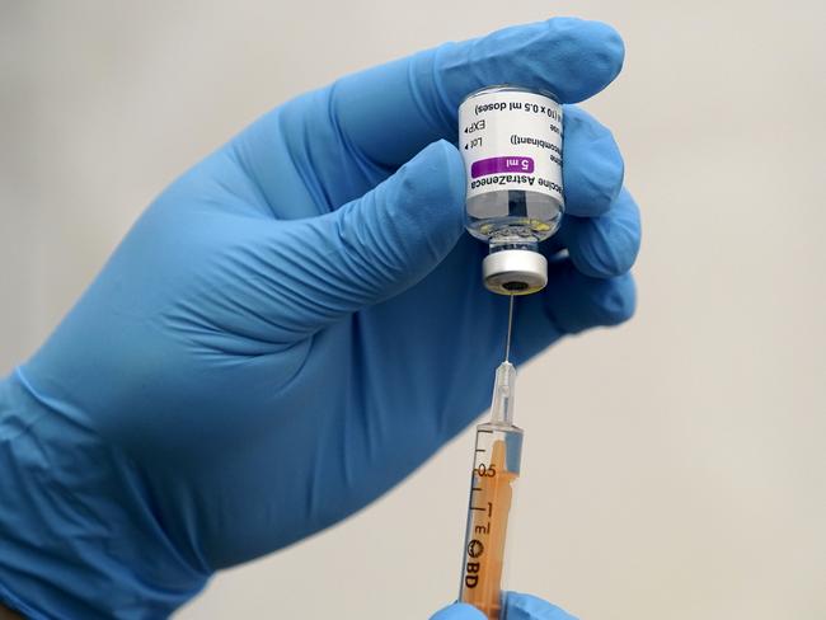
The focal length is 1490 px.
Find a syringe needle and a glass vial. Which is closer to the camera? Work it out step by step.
Syringe needle: pixel (508, 329), depth ≈ 34.4 cm
Glass vial: pixel (512, 182), depth ≈ 29.2 cm
Compare the depths: 29.2 < 34.4
Closer to the camera: glass vial
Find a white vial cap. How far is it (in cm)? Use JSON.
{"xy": [515, 272], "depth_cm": 29.9}
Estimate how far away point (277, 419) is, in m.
0.339
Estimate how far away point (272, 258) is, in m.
0.320
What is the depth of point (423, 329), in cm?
37.1
